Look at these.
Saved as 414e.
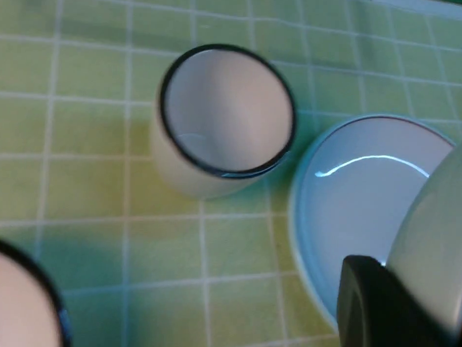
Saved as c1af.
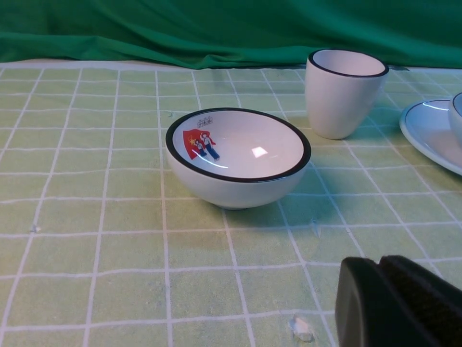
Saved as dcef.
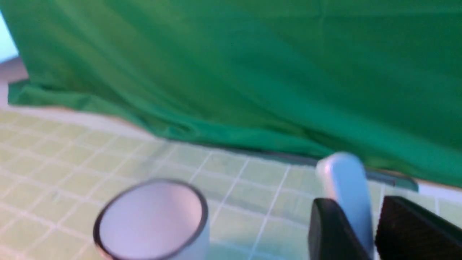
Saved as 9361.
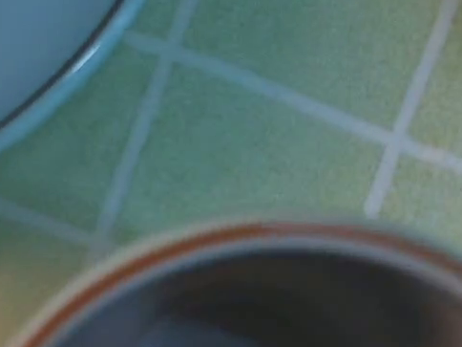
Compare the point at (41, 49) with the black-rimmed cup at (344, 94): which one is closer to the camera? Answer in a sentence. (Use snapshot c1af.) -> The point at (41, 49) and the black-rimmed cup at (344, 94) differ in depth, and the closer of them is the black-rimmed cup at (344, 94).
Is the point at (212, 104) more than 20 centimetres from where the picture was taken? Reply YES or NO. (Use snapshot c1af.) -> YES
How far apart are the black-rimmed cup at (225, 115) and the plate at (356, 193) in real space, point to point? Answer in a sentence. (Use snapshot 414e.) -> As the crow flies, the black-rimmed cup at (225, 115) to the plate at (356, 193) is 12.1 centimetres.
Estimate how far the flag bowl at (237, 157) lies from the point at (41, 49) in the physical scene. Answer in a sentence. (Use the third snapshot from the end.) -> The real-world distance between the point at (41, 49) and the flag bowl at (237, 157) is approximately 37.2 centimetres.
